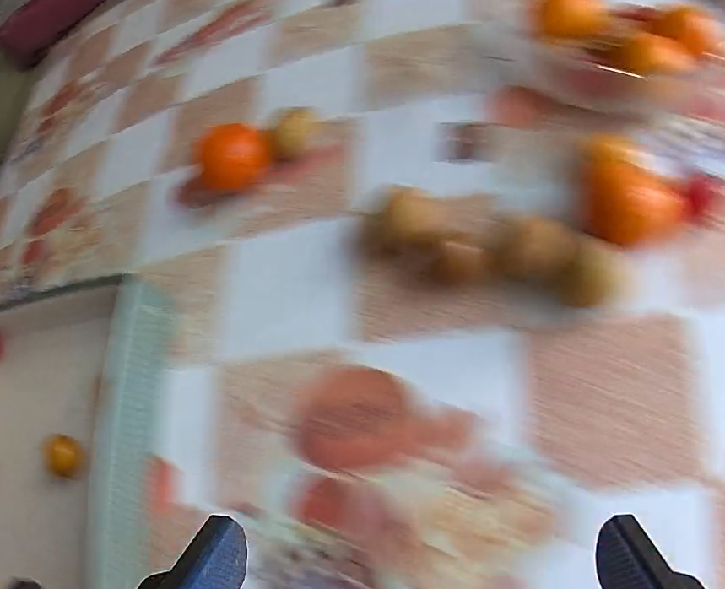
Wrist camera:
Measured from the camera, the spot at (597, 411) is 164 millimetres away.
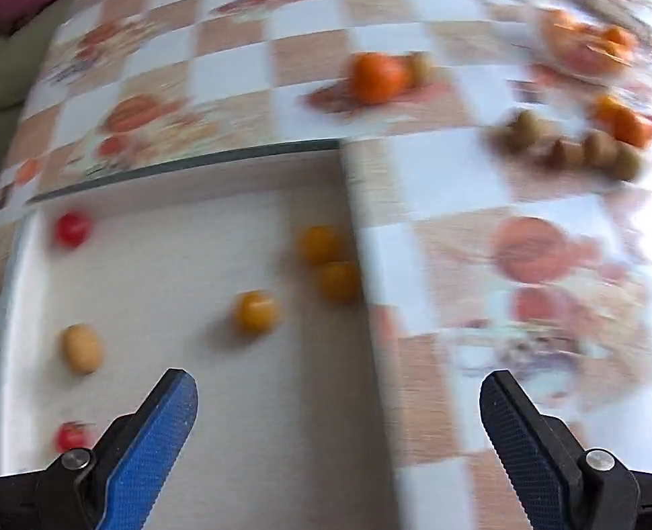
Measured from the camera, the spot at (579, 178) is 229 millimetres away.
